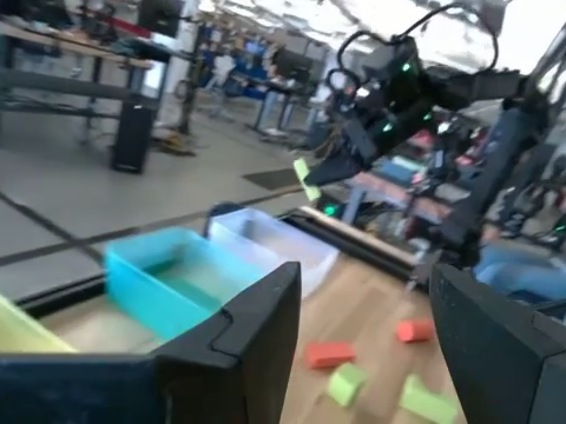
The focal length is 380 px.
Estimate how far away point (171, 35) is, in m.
3.957
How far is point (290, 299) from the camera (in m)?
0.085
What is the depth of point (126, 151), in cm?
320.3
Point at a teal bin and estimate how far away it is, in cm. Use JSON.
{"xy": [176, 276], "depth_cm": 53.4}
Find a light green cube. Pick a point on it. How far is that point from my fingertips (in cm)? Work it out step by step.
Where the fingertips would meet: at (372, 282), depth: about 11.0 cm
Light green cube: at (349, 376), depth: about 42.4 cm
Forward = object depth - fingertip depth = 42.4 - 11.0 = 31.4 cm
Right of the fingertips: about 0.3 cm
Down from the fingertips: about 16.0 cm
Total distance = sqrt(forward^2 + right^2 + down^2) = sqrt(31.4^2 + 0.3^2 + 16.0^2) = 35.2 cm
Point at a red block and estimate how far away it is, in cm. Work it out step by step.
Location: (328, 355)
Edges: (305, 355), (354, 355)
Apparent size = 354 - 305 = 49 px
Actual size: about 6.3 cm
Distance = focal length * actual size / apparent size = 380 * 6.3 / 49 = 48.9 cm
